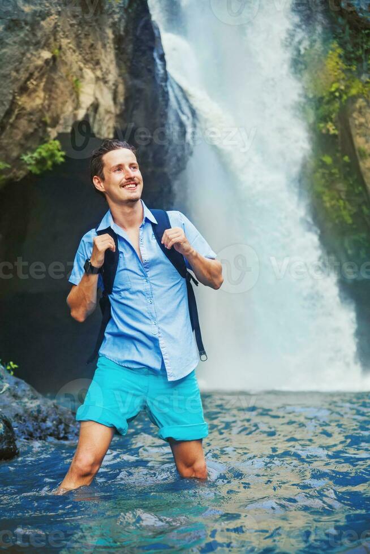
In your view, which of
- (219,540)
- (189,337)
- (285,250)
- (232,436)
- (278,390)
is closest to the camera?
(219,540)

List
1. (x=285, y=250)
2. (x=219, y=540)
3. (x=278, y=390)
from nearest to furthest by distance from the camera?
(x=219, y=540)
(x=278, y=390)
(x=285, y=250)

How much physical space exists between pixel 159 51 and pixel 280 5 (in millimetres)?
3874

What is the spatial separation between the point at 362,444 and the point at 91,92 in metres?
6.47

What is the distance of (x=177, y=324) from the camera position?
129 inches

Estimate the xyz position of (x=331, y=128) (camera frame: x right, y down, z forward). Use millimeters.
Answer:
(2959, -2993, 12406)

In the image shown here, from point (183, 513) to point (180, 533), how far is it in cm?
25

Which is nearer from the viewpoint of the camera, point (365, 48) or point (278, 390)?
point (278, 390)

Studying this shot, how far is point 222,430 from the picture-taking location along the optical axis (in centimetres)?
624

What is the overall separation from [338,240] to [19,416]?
8.29m

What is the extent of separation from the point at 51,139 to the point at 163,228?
19.7 feet

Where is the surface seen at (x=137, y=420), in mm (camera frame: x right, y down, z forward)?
(-577, 1737, 7426)

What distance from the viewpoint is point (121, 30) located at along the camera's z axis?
31.5 feet

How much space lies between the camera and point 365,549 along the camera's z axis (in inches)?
102

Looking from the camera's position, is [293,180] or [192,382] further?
[293,180]

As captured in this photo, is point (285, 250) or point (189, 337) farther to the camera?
point (285, 250)

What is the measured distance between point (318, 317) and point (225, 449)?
6.83 metres

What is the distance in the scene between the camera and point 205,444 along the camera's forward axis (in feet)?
18.0

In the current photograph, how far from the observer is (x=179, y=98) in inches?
442

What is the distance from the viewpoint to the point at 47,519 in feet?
9.95

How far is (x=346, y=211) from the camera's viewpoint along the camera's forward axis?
41.1 ft

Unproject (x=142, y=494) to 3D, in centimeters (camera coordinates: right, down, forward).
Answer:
(-24, 123, 348)

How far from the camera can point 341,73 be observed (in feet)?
40.3
